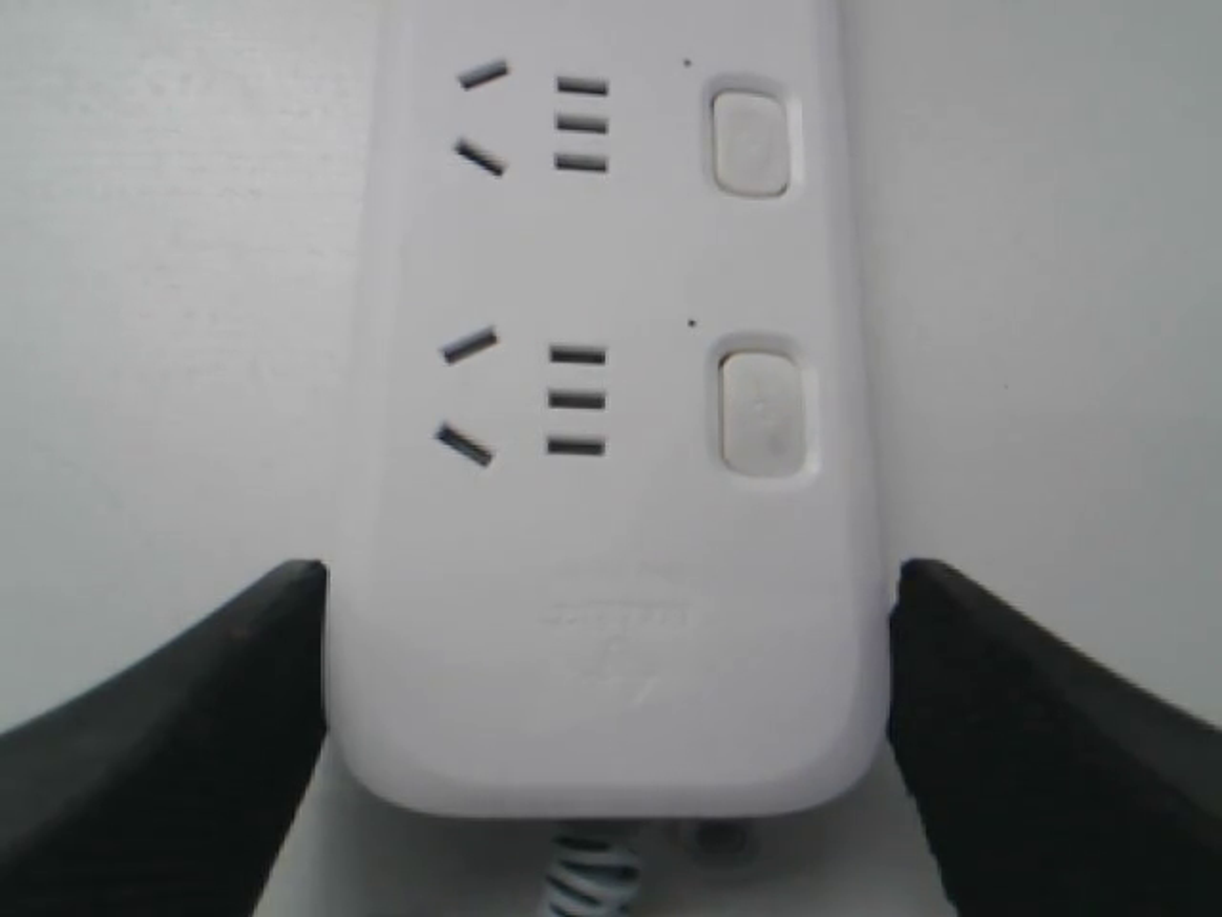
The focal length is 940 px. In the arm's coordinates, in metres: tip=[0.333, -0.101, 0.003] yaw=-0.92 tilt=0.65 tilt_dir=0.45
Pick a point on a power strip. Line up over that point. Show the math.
Power strip: at (611, 518)
Going straight down, the gripper lands at: (620, 666)
Error right in the image ~ -0.003 m
Error up in the image ~ 0.017 m
Image right, in the arm's axes = (cos(yaw), sin(yaw)) = (cos(-0.92), sin(-0.92)) = (0.606, -0.796)
Image up, in the arm's axes = (-sin(yaw), cos(yaw)) = (0.796, 0.606)
Move = error right * image right + error up * image up = -0.003 * (0.606, -0.796) + 0.017 * (0.796, 0.606) = (0.012, 0.013) m
New position = tip + move = (0.333, -0.101) + (0.012, 0.013) = (0.345, -0.088) m
Distance to move = sqrt(0.012**2 + 0.013**2) = 0.018 m
Lined up to begin with (within 0.02 m)? 0.018 < 0.02, so yes
